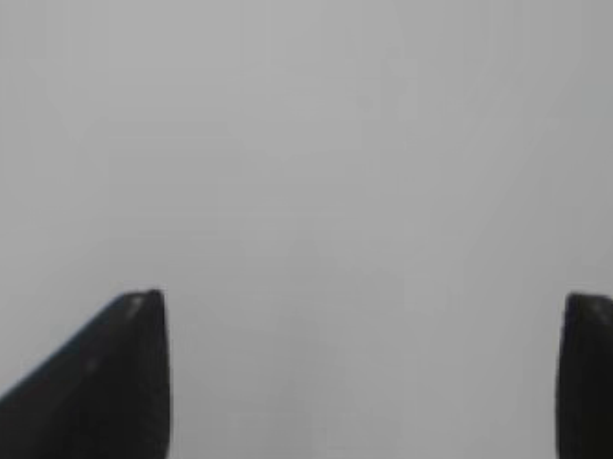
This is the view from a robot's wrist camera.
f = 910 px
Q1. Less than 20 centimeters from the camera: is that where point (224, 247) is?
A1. no

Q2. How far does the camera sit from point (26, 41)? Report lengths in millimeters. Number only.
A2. 491

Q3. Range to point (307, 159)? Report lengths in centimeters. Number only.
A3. 46

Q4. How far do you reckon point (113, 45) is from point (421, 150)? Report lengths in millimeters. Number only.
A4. 178

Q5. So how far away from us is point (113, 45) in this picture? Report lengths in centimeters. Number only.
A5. 49

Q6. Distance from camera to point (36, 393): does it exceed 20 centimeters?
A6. no

